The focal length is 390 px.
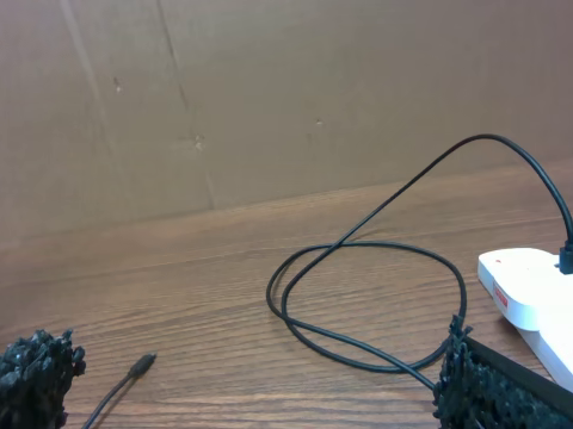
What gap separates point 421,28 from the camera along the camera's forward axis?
1.749 feet

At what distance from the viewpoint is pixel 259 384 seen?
31.6 centimetres

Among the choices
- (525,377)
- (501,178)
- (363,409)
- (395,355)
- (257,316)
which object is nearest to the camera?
(525,377)

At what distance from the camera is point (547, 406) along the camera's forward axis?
66 millimetres

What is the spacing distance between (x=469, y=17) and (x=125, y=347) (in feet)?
1.920

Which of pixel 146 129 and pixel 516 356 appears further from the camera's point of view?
pixel 146 129

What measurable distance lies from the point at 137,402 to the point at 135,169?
413 millimetres

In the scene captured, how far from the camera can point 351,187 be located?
0.632 meters

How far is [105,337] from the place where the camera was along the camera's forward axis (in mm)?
400

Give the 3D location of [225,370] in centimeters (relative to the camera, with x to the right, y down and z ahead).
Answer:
(-5.4, 13.6, 33.6)

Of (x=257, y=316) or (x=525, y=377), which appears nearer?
(x=525, y=377)

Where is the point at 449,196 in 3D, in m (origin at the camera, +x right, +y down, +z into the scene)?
(0.224, -0.026, 0.552)

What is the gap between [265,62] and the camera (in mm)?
558

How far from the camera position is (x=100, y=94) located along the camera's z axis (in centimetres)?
58.5

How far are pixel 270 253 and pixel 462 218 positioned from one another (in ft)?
0.790

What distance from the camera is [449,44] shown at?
54.1cm

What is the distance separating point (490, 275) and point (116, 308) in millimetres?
393
